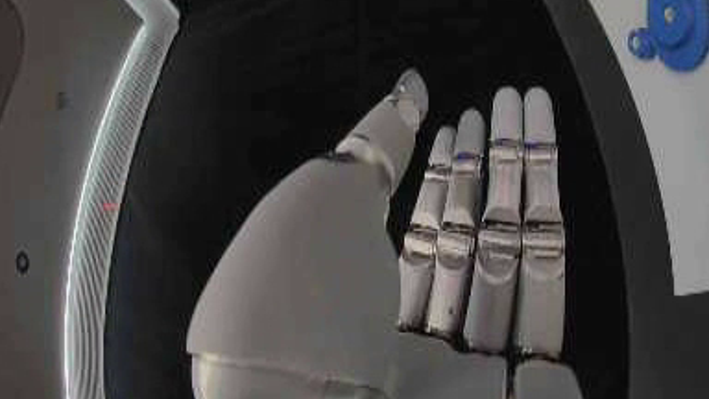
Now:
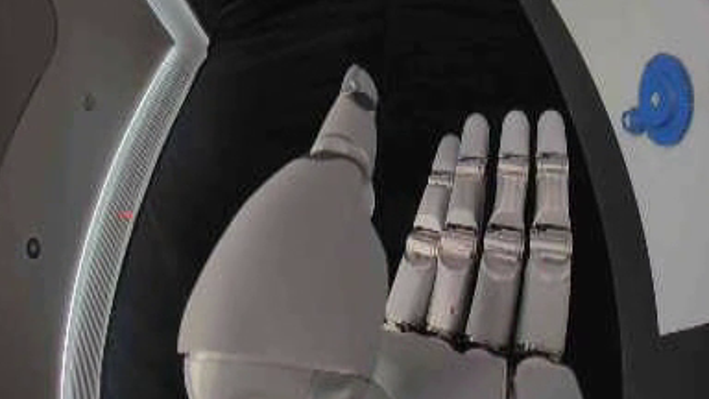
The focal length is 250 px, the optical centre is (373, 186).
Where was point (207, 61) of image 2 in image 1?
[179, 35]
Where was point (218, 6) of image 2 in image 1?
out of view
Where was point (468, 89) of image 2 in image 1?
[452, 33]
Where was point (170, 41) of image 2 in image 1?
[139, 21]
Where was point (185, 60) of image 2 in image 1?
[156, 37]
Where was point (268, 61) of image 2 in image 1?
[240, 25]
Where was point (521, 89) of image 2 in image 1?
[510, 31]
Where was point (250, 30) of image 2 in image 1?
out of view
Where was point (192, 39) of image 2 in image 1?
[162, 15]
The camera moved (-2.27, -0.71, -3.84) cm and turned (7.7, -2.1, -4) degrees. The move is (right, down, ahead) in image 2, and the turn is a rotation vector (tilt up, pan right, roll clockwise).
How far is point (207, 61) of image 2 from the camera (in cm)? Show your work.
Match in image 1: (179, 35)
Lens distortion: too large to triangulate
Depth ≈ 133.1 cm
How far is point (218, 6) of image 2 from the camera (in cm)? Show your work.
Match in image 1: out of view, so can't triangulate
Depth ≈ 124.5 cm
